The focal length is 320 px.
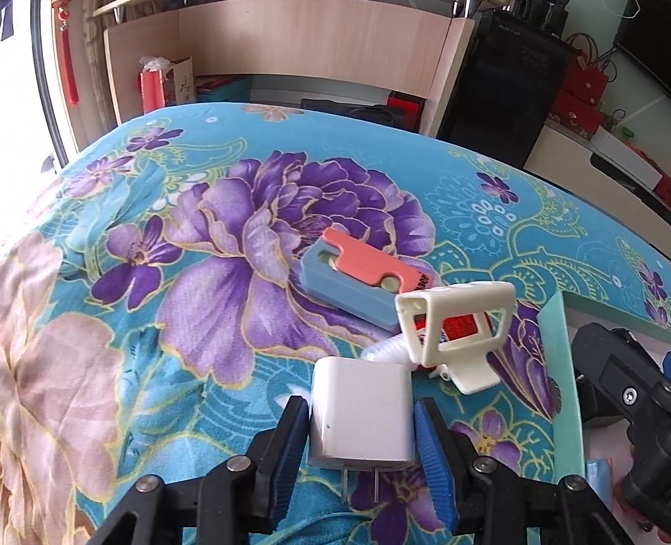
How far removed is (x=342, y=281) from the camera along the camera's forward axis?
0.542ft

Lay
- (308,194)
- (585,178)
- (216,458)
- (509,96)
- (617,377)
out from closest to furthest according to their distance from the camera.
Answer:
1. (617,377)
2. (216,458)
3. (308,194)
4. (509,96)
5. (585,178)

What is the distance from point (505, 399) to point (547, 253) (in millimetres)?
153

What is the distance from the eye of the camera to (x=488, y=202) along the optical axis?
0.258m

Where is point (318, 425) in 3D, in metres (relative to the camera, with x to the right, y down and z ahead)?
(-0.006, 0.052, 0.098)

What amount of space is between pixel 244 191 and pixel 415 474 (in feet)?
0.718

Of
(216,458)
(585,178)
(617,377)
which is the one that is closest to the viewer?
(617,377)

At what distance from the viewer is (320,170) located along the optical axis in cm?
26.0

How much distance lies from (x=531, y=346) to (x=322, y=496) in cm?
15.6

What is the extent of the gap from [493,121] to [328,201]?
1.109m

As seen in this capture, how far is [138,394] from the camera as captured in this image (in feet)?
0.405

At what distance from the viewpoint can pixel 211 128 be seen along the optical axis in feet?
1.006

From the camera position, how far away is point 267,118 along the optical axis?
1.078 ft

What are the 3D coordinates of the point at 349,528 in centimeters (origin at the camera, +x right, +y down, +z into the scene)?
(0.4, 10.3, 9.7)

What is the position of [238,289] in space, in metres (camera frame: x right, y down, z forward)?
(-0.055, 0.009, 0.173)

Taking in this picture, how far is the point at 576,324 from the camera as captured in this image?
0.180 metres

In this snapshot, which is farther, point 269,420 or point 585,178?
point 585,178

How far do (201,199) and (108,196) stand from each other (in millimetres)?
97

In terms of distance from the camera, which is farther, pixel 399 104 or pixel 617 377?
pixel 399 104

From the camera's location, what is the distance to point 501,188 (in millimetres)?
279

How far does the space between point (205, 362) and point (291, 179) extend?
0.163 m

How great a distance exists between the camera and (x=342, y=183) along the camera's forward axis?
25.1 centimetres
